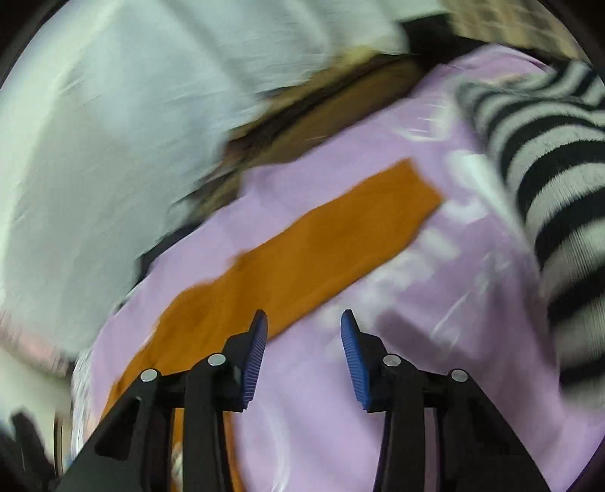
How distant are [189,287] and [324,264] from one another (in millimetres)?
215

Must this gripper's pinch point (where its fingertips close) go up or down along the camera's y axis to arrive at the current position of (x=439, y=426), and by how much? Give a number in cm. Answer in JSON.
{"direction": "down", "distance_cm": 2.0}

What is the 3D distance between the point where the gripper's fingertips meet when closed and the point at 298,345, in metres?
0.067

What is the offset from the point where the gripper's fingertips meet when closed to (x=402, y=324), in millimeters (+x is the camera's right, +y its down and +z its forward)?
(66, 9, 16)

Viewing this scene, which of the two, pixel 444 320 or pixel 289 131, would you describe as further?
pixel 289 131

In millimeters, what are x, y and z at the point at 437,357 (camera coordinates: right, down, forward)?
(83, 62, 118)

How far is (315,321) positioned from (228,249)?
17.9 cm

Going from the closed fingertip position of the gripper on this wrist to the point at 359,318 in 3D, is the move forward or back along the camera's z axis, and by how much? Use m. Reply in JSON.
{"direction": "forward", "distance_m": 0.037}

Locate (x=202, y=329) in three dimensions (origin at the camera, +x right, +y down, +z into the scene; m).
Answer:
(-0.128, 0.090, 0.264)

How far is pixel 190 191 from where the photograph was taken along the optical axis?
20.54 inches

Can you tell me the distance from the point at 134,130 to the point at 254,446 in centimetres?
63.3

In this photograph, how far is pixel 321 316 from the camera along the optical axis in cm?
18.7

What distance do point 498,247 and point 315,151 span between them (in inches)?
10.47

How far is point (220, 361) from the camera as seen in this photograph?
0.256ft

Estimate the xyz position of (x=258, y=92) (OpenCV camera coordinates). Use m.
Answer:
(-0.100, -0.356, 0.407)

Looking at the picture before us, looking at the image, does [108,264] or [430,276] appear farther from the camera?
[108,264]

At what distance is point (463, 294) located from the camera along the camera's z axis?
130mm

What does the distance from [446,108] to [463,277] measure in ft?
0.667

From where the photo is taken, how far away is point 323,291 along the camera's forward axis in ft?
0.642

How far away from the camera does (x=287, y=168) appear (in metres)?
0.326

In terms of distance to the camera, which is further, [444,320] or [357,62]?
[357,62]

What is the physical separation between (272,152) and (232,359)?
51.6cm

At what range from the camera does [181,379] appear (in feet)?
0.238

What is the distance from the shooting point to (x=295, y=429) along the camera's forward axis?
0.141m

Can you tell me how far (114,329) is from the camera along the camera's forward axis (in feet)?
1.583

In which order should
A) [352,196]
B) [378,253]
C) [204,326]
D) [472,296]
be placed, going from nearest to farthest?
1. [472,296]
2. [378,253]
3. [352,196]
4. [204,326]

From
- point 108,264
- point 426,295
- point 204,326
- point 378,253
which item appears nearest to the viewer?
point 426,295
